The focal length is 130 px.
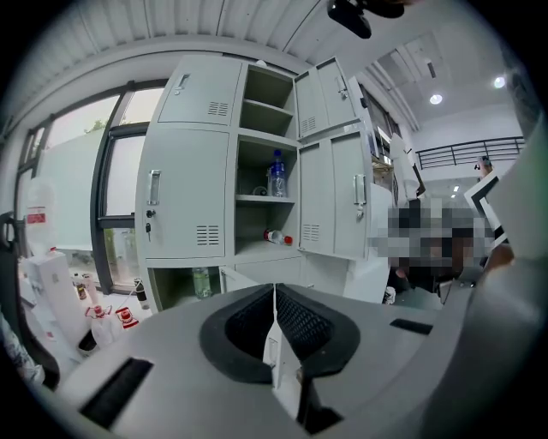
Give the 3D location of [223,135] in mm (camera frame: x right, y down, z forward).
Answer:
(-168, -292, 378)

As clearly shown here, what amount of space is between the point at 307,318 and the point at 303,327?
1.0 cm

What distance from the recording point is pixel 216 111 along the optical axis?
359 mm

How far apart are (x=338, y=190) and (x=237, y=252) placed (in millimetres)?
412

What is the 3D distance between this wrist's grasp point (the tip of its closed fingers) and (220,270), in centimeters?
35.0

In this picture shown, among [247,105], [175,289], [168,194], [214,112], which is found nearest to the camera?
[168,194]

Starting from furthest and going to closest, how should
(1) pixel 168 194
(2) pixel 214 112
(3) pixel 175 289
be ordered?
(3) pixel 175 289 > (2) pixel 214 112 > (1) pixel 168 194

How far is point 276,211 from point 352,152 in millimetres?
486

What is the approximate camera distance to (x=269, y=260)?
0.458 m

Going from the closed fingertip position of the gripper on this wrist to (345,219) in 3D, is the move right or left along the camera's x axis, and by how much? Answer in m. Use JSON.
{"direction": "right", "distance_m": 0.223}

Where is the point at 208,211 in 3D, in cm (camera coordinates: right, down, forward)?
(-20.0, -2.9, 37.4)

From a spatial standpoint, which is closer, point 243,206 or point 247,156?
point 247,156

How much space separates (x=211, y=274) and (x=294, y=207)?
60.3cm

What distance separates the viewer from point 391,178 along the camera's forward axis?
3.770ft

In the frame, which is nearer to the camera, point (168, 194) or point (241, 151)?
point (168, 194)

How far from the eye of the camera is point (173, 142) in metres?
0.314

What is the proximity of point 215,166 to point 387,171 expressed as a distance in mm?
1756

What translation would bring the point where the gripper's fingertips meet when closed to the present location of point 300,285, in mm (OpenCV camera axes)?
(107, 224, 408)

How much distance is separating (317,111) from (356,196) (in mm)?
384

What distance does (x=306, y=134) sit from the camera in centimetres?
45.5

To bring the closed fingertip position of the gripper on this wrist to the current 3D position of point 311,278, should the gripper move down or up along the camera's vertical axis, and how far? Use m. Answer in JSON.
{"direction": "down", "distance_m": 0.204}

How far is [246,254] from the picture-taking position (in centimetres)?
43.6

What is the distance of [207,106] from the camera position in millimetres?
345

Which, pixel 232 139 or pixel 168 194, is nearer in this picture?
pixel 168 194

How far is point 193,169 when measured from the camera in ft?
1.143

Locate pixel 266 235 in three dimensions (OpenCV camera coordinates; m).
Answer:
(-0.036, 0.077, 0.680)

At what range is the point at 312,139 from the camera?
452mm
